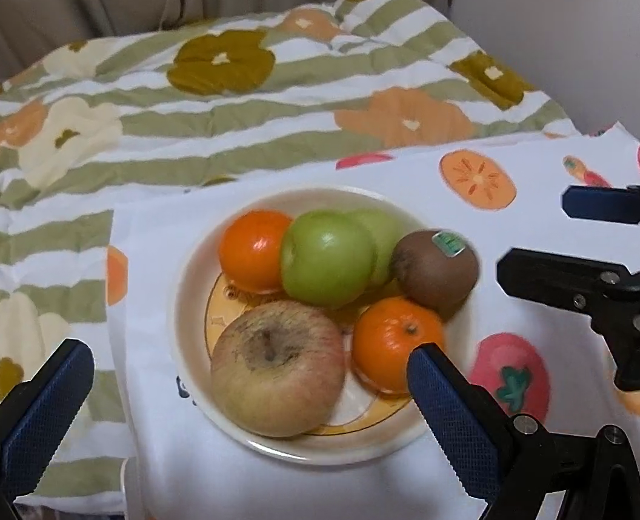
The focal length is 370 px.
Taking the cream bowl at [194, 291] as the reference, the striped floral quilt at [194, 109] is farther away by 44.6 centimeters.
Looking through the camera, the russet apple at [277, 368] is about 16.7 centimeters away.
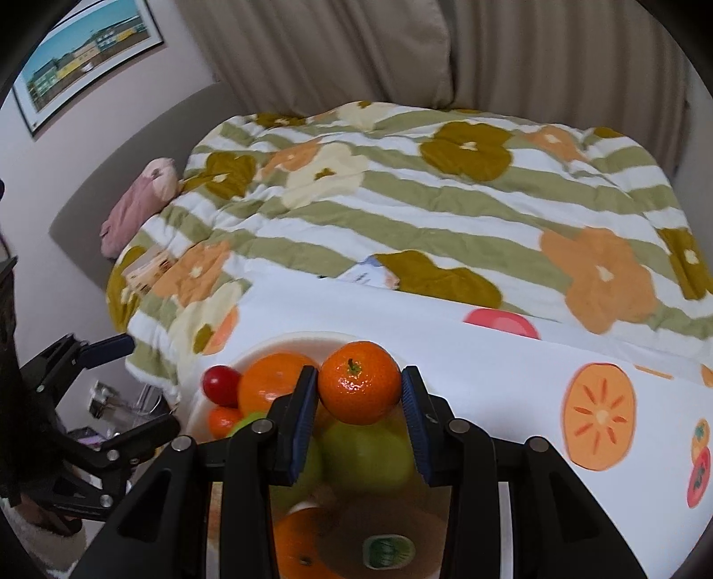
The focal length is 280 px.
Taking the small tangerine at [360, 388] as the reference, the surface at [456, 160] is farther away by 48.2 centimeters.
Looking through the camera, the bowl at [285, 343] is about 19.0 centimeters away.
